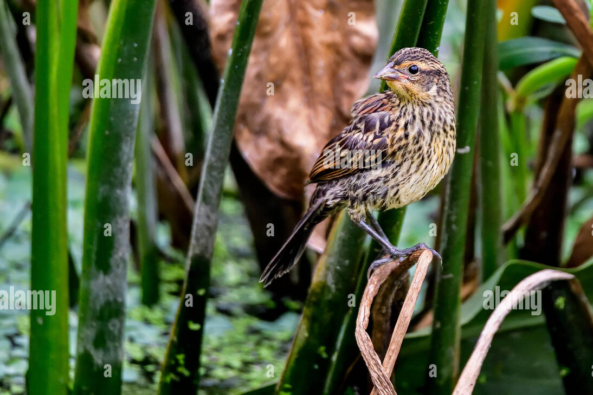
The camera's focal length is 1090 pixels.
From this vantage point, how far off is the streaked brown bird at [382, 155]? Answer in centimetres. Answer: 64.5 centimetres
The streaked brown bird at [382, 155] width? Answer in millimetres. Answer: 61 millimetres
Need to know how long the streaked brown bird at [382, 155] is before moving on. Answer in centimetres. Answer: 16.5 centimetres
